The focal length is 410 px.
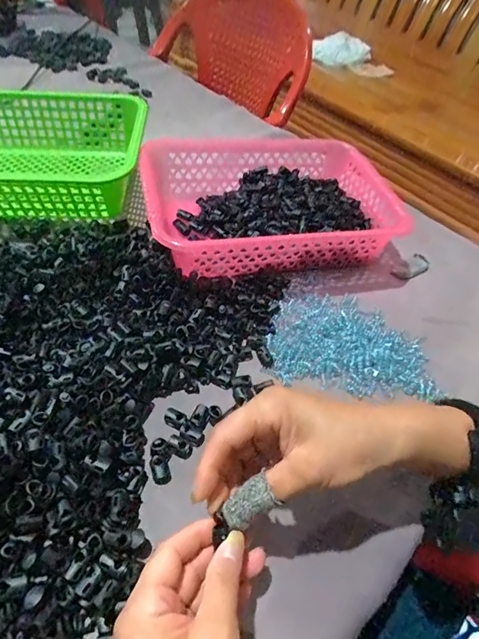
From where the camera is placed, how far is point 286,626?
0.938 ft

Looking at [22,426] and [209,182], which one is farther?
[209,182]

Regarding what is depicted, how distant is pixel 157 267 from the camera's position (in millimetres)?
459

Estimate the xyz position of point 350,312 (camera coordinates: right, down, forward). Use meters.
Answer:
(0.128, -0.008, 0.475)

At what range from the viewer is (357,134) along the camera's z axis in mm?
1408

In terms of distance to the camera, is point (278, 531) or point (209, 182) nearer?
point (278, 531)

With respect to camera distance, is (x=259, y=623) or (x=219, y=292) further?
(x=219, y=292)

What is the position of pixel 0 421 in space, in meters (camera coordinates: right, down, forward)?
(-0.185, 0.079, 0.318)

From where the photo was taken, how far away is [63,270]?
436mm

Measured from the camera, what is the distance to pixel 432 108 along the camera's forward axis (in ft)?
5.192

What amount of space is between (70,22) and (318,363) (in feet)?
3.664

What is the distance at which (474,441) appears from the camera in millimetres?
284

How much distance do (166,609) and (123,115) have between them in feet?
2.032

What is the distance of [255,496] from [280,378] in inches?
6.50

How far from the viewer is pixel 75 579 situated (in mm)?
277

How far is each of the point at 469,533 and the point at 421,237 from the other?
0.401 metres

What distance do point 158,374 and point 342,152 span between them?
0.431 m

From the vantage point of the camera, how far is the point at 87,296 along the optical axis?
1.437 feet

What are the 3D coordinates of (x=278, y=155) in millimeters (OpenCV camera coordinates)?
(56, -235, 590)

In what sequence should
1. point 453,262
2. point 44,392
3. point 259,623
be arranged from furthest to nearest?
point 453,262 > point 44,392 > point 259,623

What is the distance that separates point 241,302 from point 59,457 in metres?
0.240

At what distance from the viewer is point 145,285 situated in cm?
44.9

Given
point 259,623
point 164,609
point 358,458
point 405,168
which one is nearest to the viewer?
point 164,609
